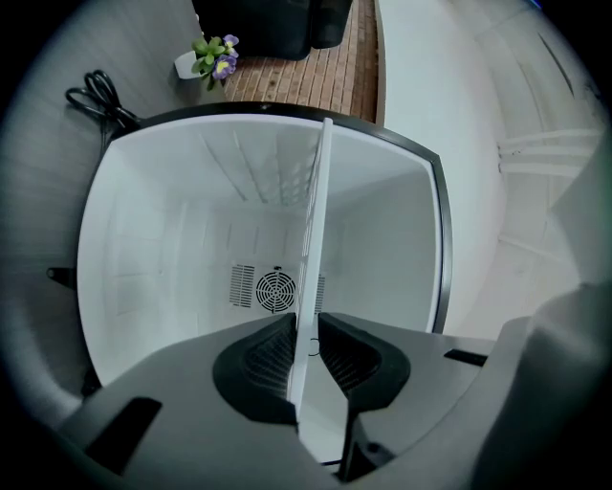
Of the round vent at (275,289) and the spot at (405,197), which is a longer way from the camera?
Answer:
round vent at (275,289)
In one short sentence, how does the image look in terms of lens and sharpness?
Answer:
It is a wide fisheye view with curved edges, dark corners and a slightly soft look.
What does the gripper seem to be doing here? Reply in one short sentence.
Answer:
It seems to be putting a thin white panel into an open white container, or taking it out.
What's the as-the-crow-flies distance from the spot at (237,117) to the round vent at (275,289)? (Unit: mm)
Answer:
269
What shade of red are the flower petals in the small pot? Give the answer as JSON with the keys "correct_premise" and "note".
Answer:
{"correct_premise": false, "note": "The petals are not red; they are purple with some yellow."}
